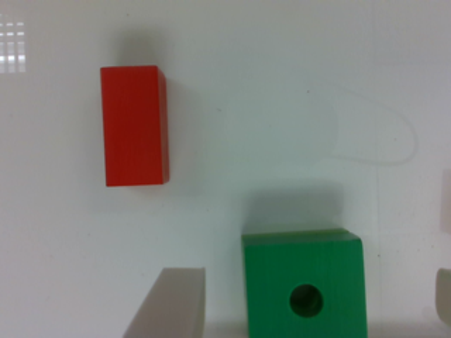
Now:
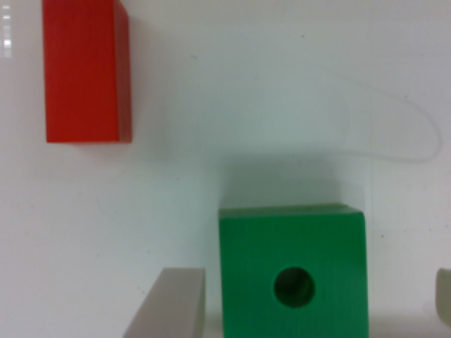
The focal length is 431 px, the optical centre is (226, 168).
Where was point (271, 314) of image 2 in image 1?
[287, 323]
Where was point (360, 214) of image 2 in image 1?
[358, 241]
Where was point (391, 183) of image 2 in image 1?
[385, 212]
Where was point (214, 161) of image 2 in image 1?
[238, 195]
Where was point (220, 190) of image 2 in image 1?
[243, 219]
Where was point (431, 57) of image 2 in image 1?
[417, 106]
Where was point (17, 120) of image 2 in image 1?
[77, 164]
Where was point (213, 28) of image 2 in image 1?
[235, 87]
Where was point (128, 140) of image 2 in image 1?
[167, 179]
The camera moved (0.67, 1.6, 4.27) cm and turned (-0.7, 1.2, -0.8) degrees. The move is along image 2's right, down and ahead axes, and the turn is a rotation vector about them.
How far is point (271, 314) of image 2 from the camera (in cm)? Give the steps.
Match in image 1: (287, 323)
Lens distortion: small
Without the rotation = (287, 323) rotated by (0.7, -1.2, 0.8) degrees = (275, 317)
Disparity in x = 275 - 271 = 4 px, too small to triangulate
Depth ≈ 17.7 cm
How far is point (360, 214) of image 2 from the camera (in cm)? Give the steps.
Match in image 1: (358, 241)
Lens distortion: small
Without the rotation = (358, 241) rotated by (0.7, -1.2, 0.8) degrees = (347, 237)
Disparity in y = 237 - 214 = 23 px
Pixels from centre = 237 - 168 = 69 px
Depth = (focal length × move down - pixels from centre × move ahead) / disparity = (431 × 1.6 - 69 × 4.27) / 23 = (689.6 - 294.63) / 23 = 394.97 / 23 = 17.2 cm
